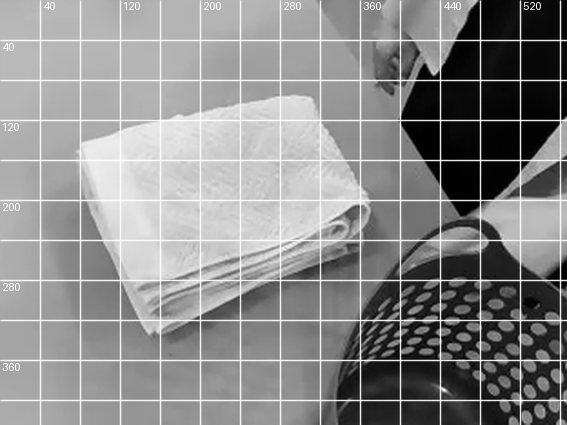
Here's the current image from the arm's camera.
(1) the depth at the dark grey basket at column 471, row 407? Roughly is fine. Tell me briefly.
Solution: 24 inches, roughly.
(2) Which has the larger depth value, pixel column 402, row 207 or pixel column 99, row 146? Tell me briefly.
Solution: I'd go with pixel column 402, row 207.
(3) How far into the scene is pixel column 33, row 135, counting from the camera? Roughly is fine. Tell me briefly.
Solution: I'd estimate 28 inches.
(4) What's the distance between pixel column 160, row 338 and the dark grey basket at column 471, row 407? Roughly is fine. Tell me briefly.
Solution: Roughly 12 inches.
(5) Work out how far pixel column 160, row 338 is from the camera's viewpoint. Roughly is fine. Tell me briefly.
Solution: Roughly 24 inches.
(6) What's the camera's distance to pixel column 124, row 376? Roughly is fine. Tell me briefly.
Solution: Estimated at 23 inches.
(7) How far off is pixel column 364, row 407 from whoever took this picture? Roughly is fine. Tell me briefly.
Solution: Roughly 24 inches from the viewpoint.
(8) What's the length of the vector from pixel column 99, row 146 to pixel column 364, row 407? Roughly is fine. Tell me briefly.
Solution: roughly 14 inches
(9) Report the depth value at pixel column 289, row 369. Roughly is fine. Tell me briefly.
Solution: Looks like 24 inches.
